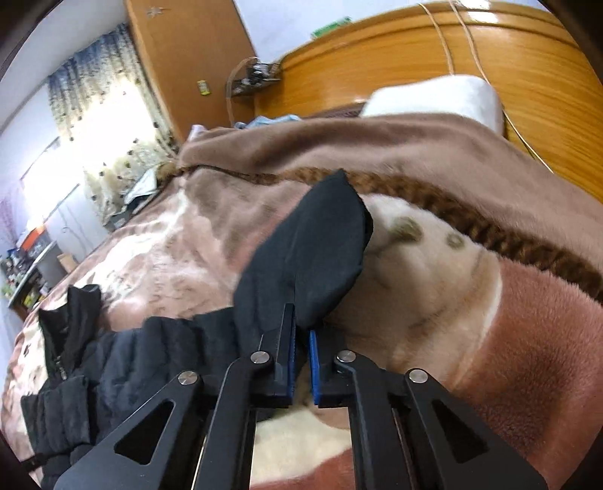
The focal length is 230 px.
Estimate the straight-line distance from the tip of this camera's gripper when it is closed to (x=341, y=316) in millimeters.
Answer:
34

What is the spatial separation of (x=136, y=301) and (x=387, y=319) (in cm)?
46.7

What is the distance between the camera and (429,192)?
16.6 centimetres

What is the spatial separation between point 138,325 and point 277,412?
30.7cm

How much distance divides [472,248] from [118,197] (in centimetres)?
207.7

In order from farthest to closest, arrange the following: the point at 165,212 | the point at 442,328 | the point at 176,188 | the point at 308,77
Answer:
the point at 176,188 > the point at 165,212 > the point at 308,77 > the point at 442,328

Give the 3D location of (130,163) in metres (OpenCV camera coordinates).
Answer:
(-1.380, -0.720, 1.393)

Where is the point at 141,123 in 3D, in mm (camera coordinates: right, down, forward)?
(-1226, -992, 1257)

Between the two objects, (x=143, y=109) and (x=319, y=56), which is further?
(x=143, y=109)

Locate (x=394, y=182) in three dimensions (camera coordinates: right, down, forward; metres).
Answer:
(0.086, -0.064, 0.195)

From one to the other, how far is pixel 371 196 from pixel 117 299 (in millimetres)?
588

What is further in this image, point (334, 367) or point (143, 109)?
point (143, 109)

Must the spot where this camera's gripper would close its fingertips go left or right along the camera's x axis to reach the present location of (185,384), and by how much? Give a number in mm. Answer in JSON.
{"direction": "left", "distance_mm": 39}

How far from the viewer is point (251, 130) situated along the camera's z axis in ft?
1.471

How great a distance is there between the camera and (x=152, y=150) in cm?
144.0

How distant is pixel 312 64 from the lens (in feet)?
1.896

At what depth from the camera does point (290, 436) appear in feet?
0.525

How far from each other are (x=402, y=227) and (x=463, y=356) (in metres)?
0.102

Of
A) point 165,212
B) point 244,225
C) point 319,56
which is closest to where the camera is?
point 244,225

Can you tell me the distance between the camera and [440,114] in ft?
0.795

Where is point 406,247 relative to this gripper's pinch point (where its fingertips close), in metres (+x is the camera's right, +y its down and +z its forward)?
(0.073, -0.040, 0.022)

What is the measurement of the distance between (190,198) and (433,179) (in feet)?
1.760

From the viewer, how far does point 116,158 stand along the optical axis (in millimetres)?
1286

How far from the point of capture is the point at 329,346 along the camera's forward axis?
87mm

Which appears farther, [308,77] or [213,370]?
[308,77]

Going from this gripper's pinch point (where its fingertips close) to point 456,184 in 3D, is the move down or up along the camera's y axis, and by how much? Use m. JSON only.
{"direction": "up", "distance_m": 0.095}

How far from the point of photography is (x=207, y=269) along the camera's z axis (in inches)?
14.65
